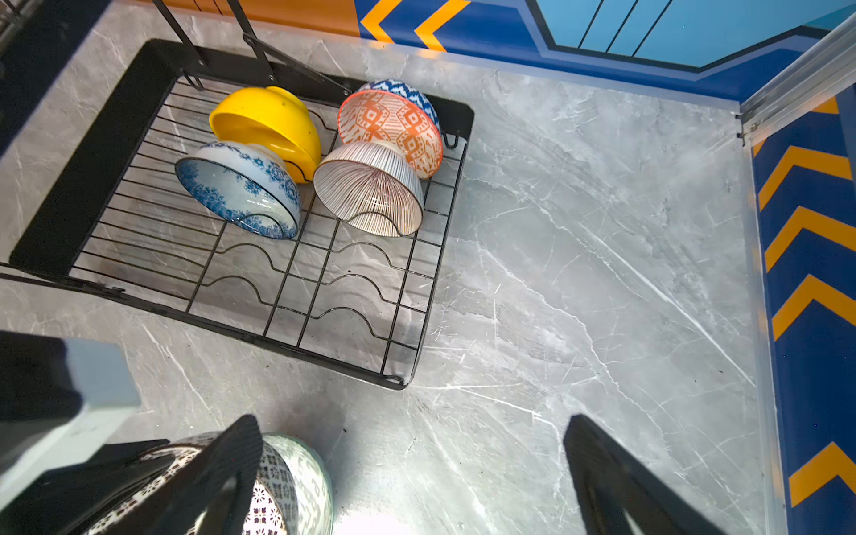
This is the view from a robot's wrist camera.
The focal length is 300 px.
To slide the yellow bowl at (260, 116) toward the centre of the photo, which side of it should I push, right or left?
left
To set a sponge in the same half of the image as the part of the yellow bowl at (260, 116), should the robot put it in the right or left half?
left
